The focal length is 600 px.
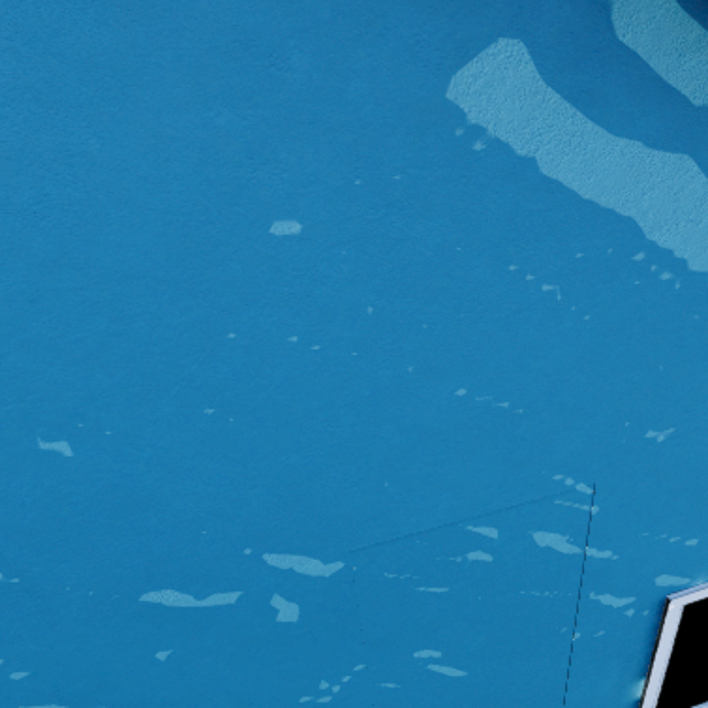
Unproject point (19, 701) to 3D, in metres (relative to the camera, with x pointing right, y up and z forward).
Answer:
(-1.14, -1.19, 2.09)

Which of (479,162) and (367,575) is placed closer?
(479,162)

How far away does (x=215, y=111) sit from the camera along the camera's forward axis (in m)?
1.39

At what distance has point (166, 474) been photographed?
181 centimetres

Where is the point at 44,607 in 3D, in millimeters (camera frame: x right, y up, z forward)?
(-968, -801, 1926)

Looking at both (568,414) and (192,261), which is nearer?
(192,261)

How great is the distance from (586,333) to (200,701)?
6.55 feet

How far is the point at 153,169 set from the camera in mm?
1420

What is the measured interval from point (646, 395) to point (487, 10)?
1420 millimetres

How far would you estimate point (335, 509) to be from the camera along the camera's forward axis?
2030mm

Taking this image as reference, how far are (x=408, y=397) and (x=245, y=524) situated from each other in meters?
0.68

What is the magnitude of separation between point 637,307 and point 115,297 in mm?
1581

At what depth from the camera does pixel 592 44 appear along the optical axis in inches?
59.7

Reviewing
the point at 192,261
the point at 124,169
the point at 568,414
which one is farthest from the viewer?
the point at 568,414

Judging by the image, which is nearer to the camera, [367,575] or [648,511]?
[367,575]

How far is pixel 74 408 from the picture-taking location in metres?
1.64

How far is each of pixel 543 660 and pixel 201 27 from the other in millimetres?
2904

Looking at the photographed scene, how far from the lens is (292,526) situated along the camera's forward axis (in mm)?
2020

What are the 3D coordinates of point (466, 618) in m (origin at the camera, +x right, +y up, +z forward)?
(0.48, -1.13, 2.50)

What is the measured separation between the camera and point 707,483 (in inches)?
97.5

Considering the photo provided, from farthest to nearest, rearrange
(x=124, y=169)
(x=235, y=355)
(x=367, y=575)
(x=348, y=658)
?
(x=348, y=658) → (x=367, y=575) → (x=235, y=355) → (x=124, y=169)

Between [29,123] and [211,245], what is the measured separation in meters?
0.44

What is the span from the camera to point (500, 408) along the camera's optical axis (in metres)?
2.00
